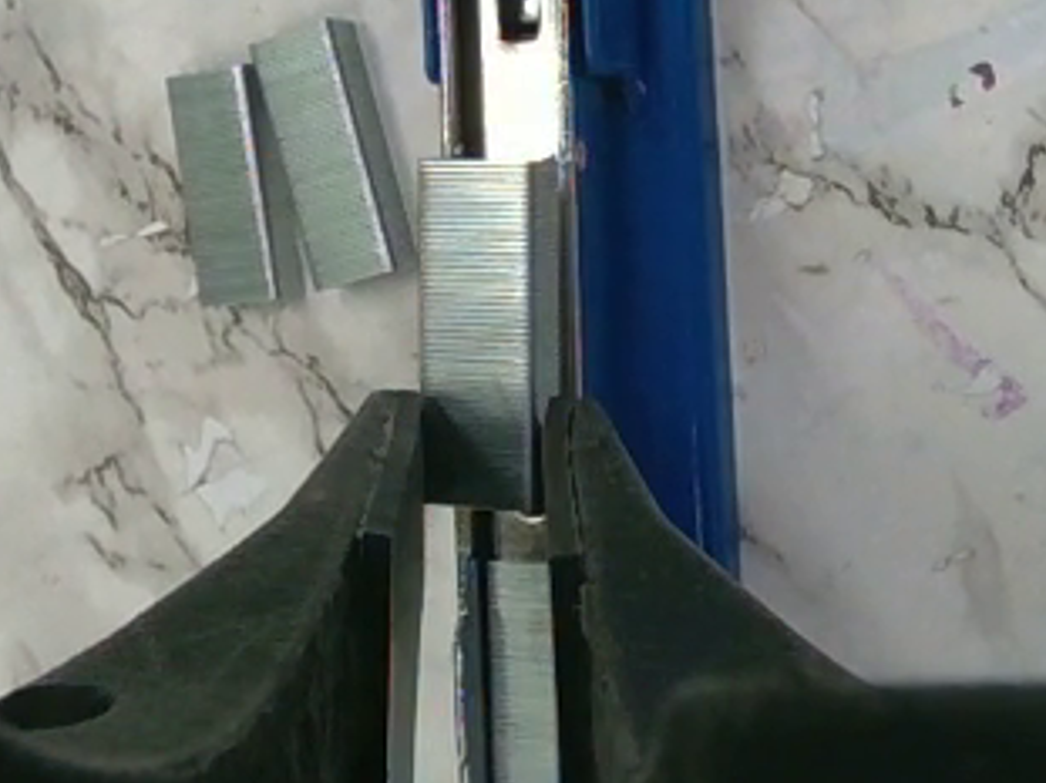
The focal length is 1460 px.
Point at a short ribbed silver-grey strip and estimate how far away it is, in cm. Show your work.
Position in the image: (307, 65)
Opposite edges: (301, 29), (365, 276)
Apparent span = sqrt((365 - 301)**2 + (276 - 29)**2) = 255 px
True span ~ 3.4 cm
Distance from the camera = focal length * true span / apparent span = 1460 * 3.4 / 255 = 19.5 cm
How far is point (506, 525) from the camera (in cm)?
15.0
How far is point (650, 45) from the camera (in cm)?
17.2
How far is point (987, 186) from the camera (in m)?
0.18
